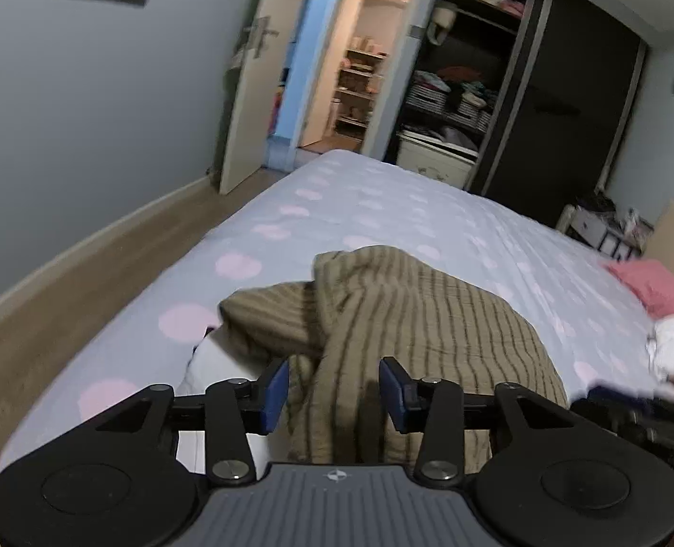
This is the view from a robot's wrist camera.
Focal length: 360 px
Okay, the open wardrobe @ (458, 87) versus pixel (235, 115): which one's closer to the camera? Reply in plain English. That's pixel (235, 115).
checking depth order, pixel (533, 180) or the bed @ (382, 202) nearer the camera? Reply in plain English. It's the bed @ (382, 202).
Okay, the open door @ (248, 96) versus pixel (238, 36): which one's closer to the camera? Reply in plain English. Closer: pixel (238, 36)
